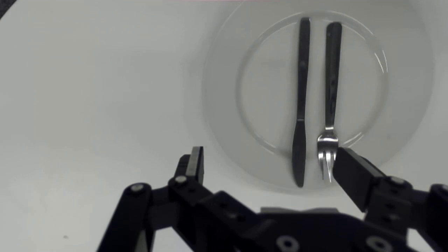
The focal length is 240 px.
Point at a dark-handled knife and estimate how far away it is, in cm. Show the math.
Pixel: (302, 102)
Edge pixels: (297, 186), (303, 17)
Size in pixels = √((303 - 297)² + (186 - 17)²) = 169 px
Actual size ≈ 21.4 cm
Distance from the camera = focal length × actual size / size in pixels = 240 × 21.4 / 169 = 30.4 cm
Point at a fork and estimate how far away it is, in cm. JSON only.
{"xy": [330, 83], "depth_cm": 28.9}
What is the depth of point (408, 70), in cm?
28.6
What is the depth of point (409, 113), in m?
0.30
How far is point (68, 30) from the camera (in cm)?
30.4
